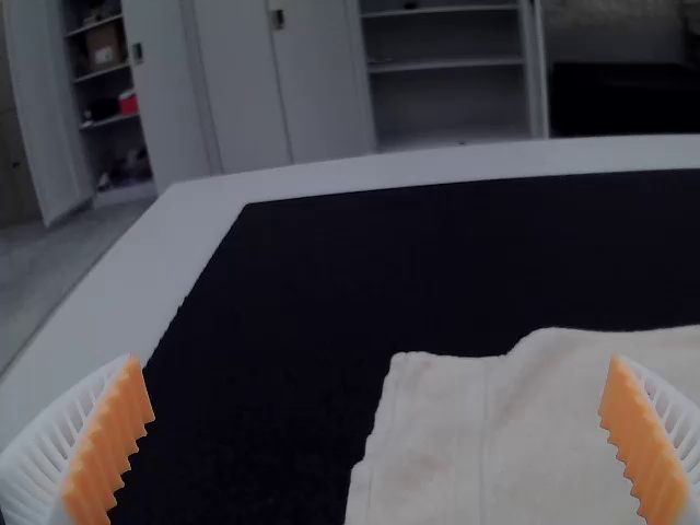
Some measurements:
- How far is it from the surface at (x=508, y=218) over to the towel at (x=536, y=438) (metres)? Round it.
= 0.4
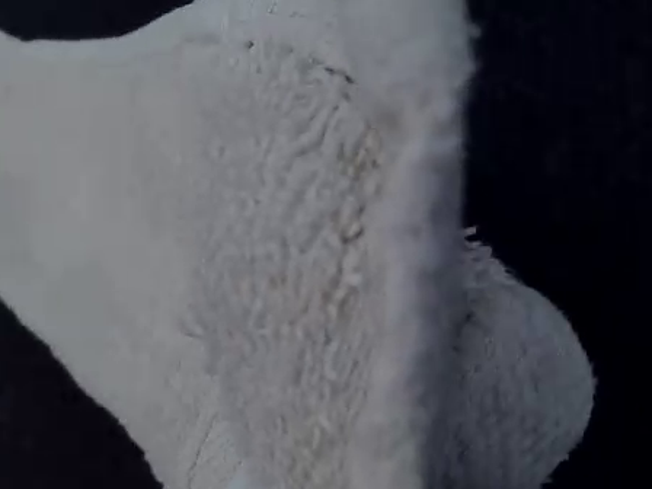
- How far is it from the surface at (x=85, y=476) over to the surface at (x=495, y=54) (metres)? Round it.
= 0.2
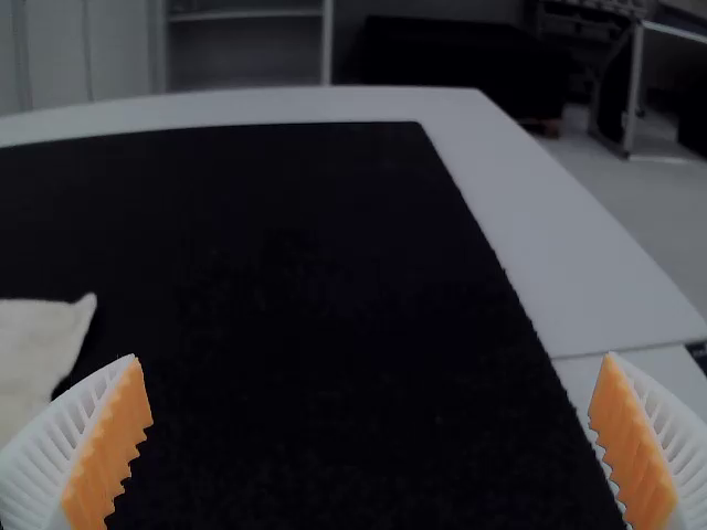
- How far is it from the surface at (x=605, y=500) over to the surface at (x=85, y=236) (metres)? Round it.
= 0.5
